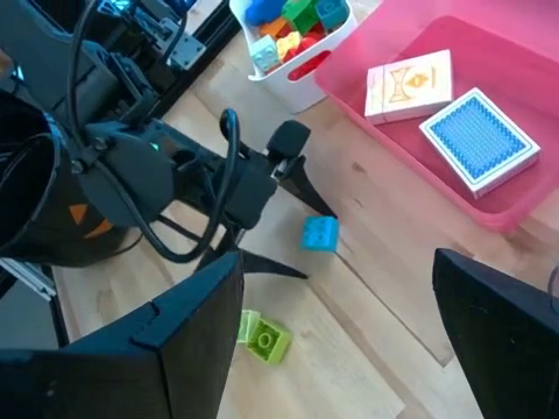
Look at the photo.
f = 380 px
### Estimate the distance between the camera and the surface at (162, 179).
a) 26.9 centimetres
b) 55.2 centimetres
a) 26.9 centimetres

### need distance the surface at (545, 318) to the blue square near (320, 234)
a) 9.7 centimetres
b) 17.7 centimetres
c) 32.1 centimetres
d) 5.3 centimetres
c) 32.1 centimetres

### Find the distance between the blue square near (320, 234) and the camera.
a) 23.6 centimetres
b) 38.3 centimetres
b) 38.3 centimetres

### Checking: how far is the surface at (545, 318) from my camera right now?
a) 3.6 centimetres
b) 6.3 centimetres
b) 6.3 centimetres

### The surface at (377, 200) vs the surface at (508, 290): is the first one nearer the camera?
a) Yes
b) No
b) No

### What's the spatial distance between the surface at (508, 290) and the surface at (387, 250)?
a) 20.2 centimetres
b) 43.0 centimetres
c) 29.5 centimetres
c) 29.5 centimetres

### Camera-wise, the surface at (387, 250) or the surface at (182, 116), which is closer?
a) the surface at (387, 250)
b) the surface at (182, 116)
a) the surface at (387, 250)

### Tell me the distance from the viewpoint to the surface at (340, 211).
a) 61.2 centimetres
b) 40.6 centimetres
b) 40.6 centimetres

